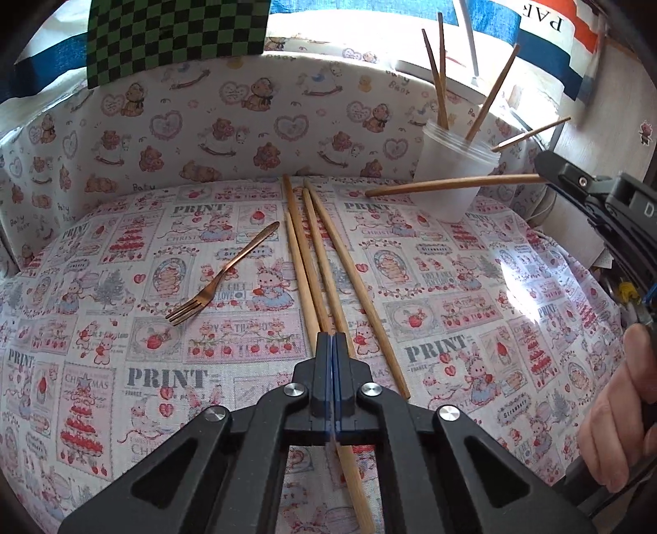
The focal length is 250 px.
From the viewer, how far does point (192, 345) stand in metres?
0.132

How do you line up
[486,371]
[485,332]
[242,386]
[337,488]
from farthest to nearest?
[485,332], [486,371], [242,386], [337,488]

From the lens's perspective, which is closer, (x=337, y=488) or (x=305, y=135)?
(x=337, y=488)

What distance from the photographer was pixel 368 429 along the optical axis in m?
0.064

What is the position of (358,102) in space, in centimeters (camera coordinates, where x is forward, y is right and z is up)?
(22.2, 3.3, 18.3)

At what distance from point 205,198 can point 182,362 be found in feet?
0.564

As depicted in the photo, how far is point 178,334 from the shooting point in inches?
5.28

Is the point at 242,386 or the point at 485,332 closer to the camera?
the point at 242,386

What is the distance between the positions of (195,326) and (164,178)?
0.191m

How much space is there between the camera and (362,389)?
0.077 m

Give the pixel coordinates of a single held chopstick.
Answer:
(455,186)

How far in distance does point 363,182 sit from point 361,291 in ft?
0.565

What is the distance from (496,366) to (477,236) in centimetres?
17.8

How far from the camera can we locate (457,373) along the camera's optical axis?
14.6 cm

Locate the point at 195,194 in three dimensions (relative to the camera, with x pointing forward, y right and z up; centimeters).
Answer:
(23.1, -13.9, 8.4)

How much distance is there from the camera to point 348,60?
7.54 inches

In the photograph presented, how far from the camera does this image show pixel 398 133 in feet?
0.868

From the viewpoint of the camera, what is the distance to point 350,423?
0.067 meters
